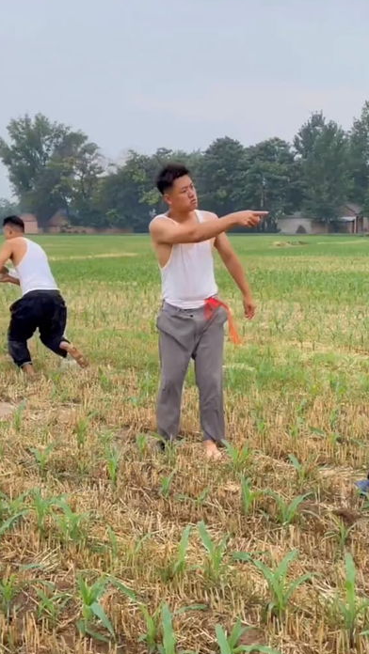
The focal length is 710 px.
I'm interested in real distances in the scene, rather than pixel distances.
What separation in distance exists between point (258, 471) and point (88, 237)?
203 feet

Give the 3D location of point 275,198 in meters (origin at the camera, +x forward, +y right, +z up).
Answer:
(73.62, 9.38, 13.23)

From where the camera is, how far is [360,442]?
438cm

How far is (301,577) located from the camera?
96.7 inches

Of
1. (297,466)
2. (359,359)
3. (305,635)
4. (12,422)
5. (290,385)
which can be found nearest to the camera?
(305,635)

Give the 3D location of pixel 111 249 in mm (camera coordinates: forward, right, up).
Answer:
(38228, -3899, 4144)

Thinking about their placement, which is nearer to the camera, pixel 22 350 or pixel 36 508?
pixel 36 508

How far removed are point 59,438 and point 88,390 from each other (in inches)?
48.1

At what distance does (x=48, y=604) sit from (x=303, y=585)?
3.09 feet

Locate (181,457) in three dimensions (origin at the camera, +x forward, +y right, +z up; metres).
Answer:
(4.09, -0.02, -0.76)

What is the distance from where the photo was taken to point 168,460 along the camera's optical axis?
4.04 metres

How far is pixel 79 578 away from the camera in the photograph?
8.05 ft

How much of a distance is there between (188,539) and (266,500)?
0.56 meters

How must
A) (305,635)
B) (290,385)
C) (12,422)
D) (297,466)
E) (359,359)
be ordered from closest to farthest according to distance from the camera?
(305,635) < (297,466) < (12,422) < (290,385) < (359,359)

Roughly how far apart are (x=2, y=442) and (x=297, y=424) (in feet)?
6.18

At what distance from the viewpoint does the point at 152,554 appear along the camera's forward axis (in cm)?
282

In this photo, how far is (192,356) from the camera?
14.2 feet

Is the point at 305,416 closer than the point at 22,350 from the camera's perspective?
Yes

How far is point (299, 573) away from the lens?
108 inches

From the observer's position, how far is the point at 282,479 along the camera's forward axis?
3.73 metres

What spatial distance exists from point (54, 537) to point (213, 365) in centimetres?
156

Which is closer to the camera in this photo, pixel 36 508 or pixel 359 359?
pixel 36 508

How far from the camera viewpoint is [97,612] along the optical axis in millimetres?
2309
